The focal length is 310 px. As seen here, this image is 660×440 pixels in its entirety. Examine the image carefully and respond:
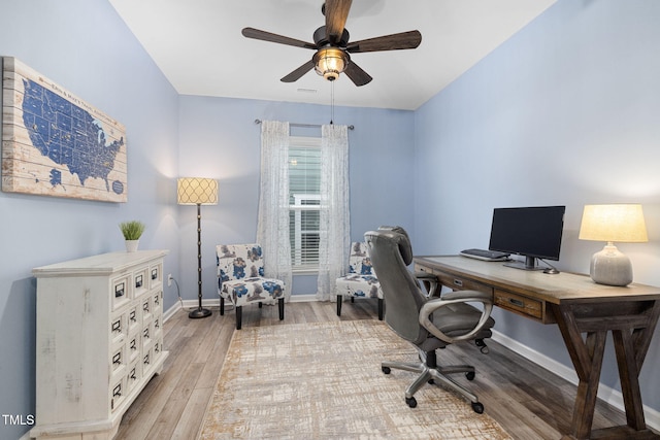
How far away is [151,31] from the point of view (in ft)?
8.86

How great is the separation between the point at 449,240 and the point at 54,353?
3649mm

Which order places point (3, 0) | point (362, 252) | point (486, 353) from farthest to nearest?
point (362, 252)
point (486, 353)
point (3, 0)

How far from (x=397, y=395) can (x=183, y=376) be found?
1.57 m

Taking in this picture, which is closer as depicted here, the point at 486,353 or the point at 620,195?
the point at 620,195

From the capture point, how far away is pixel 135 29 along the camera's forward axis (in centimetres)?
266

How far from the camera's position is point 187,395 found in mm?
2080

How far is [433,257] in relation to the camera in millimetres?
2969

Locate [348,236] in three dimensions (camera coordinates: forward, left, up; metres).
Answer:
(4.44, -0.26, -0.24)

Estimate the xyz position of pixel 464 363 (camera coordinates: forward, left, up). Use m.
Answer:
(2.53, -1.10, -1.17)

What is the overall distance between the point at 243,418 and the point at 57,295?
1201 mm

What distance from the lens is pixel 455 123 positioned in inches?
145

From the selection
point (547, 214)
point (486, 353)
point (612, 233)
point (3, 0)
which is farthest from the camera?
point (486, 353)

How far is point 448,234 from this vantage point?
151 inches

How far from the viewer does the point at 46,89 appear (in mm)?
1641

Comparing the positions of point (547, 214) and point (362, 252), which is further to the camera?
point (362, 252)

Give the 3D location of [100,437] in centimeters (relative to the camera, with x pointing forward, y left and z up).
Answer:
(156, 115, -109)

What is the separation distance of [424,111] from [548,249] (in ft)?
9.39

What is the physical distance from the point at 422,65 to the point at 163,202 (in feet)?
10.6

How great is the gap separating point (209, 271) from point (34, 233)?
8.67 ft

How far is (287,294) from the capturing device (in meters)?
4.28

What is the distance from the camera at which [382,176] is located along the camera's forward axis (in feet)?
15.1

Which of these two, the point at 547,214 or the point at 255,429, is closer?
the point at 255,429
